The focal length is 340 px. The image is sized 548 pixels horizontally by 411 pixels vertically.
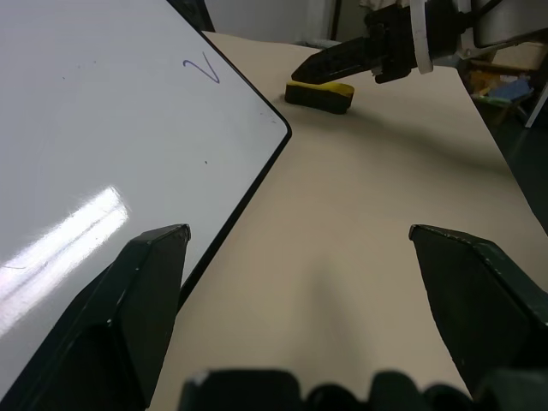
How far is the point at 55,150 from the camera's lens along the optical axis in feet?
0.43

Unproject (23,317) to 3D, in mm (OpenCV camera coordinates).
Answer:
(-78, 34, 103)

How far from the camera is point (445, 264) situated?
0.276ft

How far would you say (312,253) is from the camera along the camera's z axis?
7.32 inches

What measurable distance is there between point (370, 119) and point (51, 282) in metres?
0.31

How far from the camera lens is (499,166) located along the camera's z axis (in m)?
0.29

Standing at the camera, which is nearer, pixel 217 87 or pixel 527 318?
pixel 527 318

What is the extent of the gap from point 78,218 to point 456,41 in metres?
0.29

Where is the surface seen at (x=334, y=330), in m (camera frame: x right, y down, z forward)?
(0.027, 0.055, 0.149)

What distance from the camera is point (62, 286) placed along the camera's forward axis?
11.4cm

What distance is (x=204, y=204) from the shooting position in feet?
0.58

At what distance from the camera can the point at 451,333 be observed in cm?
8.0

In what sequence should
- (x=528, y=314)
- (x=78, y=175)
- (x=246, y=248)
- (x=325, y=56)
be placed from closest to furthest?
(x=528, y=314), (x=78, y=175), (x=246, y=248), (x=325, y=56)

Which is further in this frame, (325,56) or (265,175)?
(325,56)

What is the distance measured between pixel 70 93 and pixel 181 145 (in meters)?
0.06

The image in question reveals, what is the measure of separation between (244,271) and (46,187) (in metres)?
0.09

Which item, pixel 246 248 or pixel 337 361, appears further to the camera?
pixel 246 248

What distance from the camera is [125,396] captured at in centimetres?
6.5

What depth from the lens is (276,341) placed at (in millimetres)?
143

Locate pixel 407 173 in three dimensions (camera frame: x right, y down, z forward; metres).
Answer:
(0.106, -0.027, 0.267)

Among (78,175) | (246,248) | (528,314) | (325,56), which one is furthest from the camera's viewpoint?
(325,56)

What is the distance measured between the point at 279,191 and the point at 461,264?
0.16 metres
